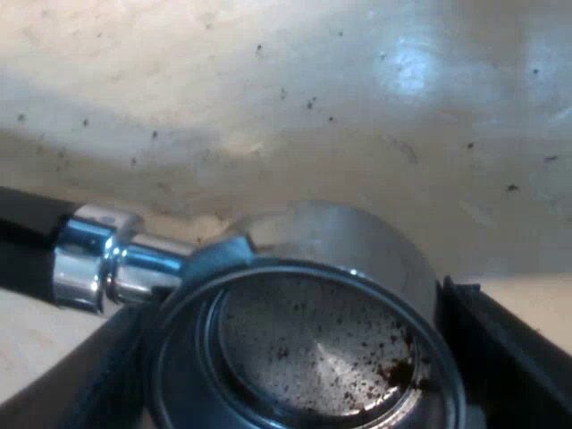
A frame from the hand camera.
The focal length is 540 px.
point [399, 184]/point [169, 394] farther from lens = point [399, 184]
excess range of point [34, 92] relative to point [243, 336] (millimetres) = 39
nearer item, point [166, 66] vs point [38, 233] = point [38, 233]
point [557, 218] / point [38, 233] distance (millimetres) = 124
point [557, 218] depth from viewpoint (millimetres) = 137
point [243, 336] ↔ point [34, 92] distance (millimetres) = 101
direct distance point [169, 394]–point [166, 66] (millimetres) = 89
